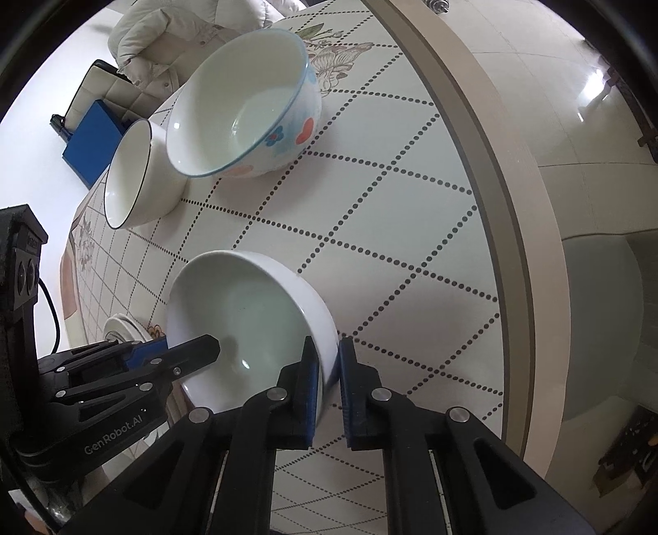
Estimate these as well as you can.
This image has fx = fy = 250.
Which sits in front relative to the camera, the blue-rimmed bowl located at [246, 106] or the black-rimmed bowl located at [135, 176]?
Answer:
The blue-rimmed bowl
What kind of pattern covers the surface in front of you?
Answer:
Dotted diamond lattice
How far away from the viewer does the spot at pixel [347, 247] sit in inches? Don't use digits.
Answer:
Six inches
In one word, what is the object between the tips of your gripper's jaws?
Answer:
Bowl
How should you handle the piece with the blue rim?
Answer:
Grip its rim gently and keep it level so it doesn't slip or knock against the pieces next to it.
